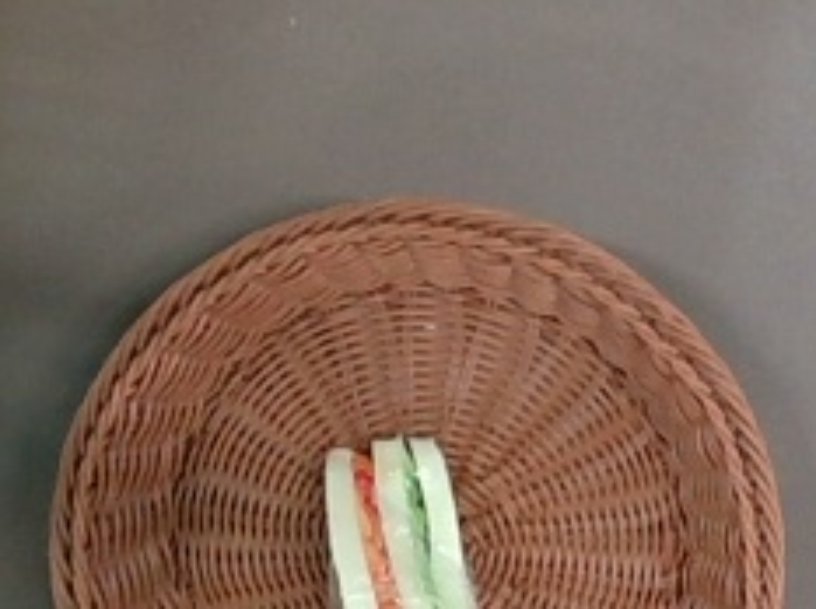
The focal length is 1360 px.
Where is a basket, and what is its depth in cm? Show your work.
Location: (590, 418)
Edge pixels: (59, 503), (780, 606)
Apparent span = sqrt((780 - 59)^2 + (606 - 503)^2) = 728 px
True span ≈ 29.0 cm
Depth = focal length * true span / apparent span = 1360 * 29.0 / 728 = 54.2 cm
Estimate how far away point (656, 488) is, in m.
0.576
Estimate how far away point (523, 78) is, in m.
0.568
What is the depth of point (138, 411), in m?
0.546
